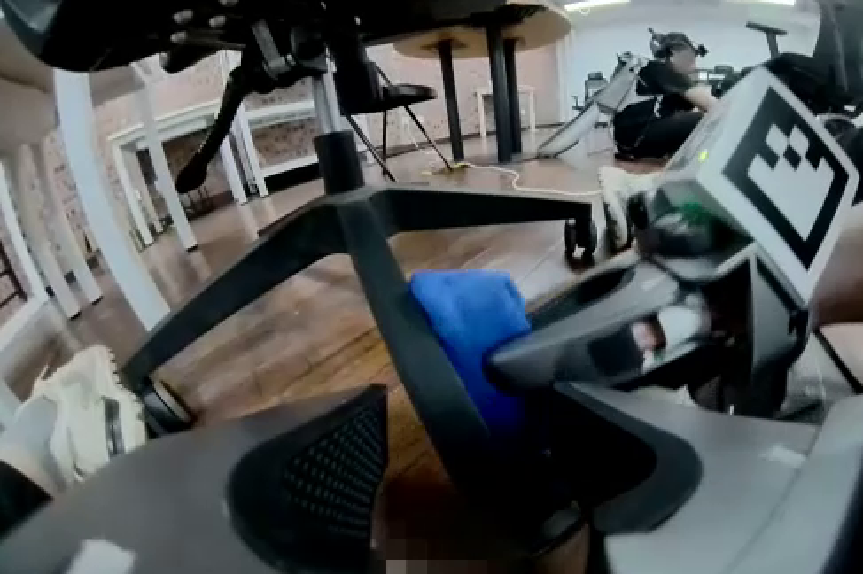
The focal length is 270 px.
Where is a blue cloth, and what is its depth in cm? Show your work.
Location: (474, 310)
Edge pixels: (450, 361), (526, 318)
Apparent span = √((526 − 450)² + (361 − 318)²) = 87 px
Actual span ≈ 4.7 cm
Distance = focal length × actual span / apparent span = 270 × 4.7 / 87 = 14.6 cm
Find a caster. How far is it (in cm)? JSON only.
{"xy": [580, 234], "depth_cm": 40.9}
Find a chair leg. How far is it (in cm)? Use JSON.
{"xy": [351, 121], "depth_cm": 92.0}
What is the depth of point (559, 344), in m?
0.11
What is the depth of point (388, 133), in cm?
291.7
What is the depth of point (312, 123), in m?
2.28
